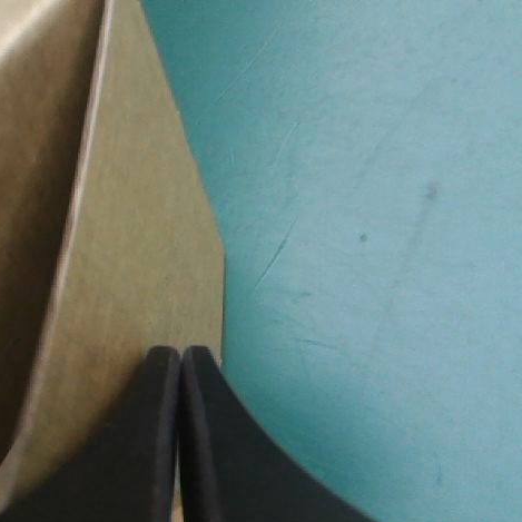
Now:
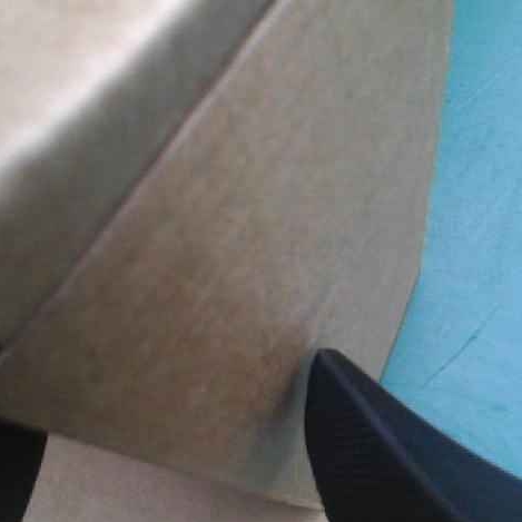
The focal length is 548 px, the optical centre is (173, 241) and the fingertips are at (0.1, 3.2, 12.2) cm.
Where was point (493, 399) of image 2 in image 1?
[301, 288]
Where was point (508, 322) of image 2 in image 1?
[303, 231]
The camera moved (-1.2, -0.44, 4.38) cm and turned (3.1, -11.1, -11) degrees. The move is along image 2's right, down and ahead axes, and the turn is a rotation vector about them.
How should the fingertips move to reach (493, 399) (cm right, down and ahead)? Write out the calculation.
In image 1: (301, 288)
Lens distortion: small
With the camera's turn undone = (301, 288) rotated by (-3.1, 11.1, 11) degrees = (405, 358)
Parallax in x = 405 − 493 = -88 px
Pixels from centre = 405 − 173 = 232 px
Depth = (focal length × move right − pixels from centre × move ahead) / parallax = (548 × (-1.2) − 232 × 4.38) / (-88) = (-657.6 − 1016.16) / (-88) = -1673.76 / (-88) = 19.0 cm
Right of the camera ≈ 10.9 cm
Down from the camera ≈ 5.4 cm
Offset = (right, down, depth) − fingertips = (10.9, 5.4, 19.0) − (0.1, 3.2, 12.2) = (10.8, 2.2, 6.8) cm
Is that point where the fingertips would close? no
